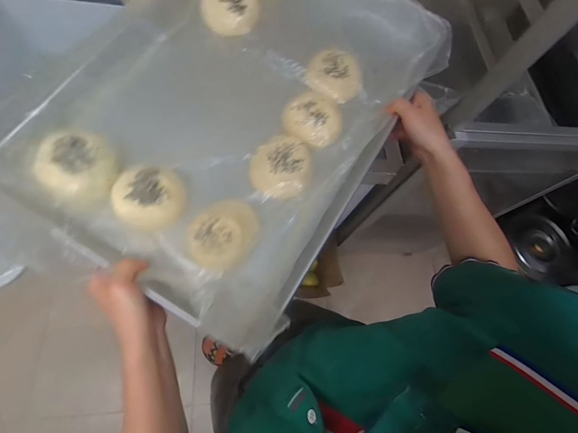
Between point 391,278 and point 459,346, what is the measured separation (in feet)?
5.375

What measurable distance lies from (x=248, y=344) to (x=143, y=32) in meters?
0.469

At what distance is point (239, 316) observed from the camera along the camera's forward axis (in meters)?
0.371

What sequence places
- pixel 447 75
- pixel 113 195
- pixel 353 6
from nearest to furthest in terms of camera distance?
pixel 113 195
pixel 353 6
pixel 447 75

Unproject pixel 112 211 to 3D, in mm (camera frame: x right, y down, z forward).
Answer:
(-225, -6, 393)

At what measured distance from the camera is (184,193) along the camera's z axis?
0.415 metres

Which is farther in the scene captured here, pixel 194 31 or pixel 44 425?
pixel 44 425

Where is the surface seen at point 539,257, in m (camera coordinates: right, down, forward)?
(1.080, 0.176, 1.330)

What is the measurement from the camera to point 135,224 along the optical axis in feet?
1.266

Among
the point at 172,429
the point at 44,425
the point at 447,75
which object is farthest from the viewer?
the point at 44,425

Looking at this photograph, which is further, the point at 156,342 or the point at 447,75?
the point at 447,75

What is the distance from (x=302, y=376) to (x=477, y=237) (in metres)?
0.308

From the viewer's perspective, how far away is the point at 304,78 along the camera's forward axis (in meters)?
0.491

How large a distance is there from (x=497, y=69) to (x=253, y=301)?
569mm

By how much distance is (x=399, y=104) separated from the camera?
45.5cm

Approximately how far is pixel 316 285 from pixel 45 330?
1.208 meters

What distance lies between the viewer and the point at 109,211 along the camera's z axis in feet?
1.284

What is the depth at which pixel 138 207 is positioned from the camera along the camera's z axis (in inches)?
15.24

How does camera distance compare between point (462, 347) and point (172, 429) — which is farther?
point (172, 429)

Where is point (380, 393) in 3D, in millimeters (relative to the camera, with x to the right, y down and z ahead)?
(70, 135, 234)

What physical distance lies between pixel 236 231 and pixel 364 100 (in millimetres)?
300

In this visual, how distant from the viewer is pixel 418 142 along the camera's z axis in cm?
44.0

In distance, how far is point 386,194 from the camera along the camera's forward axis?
916 mm
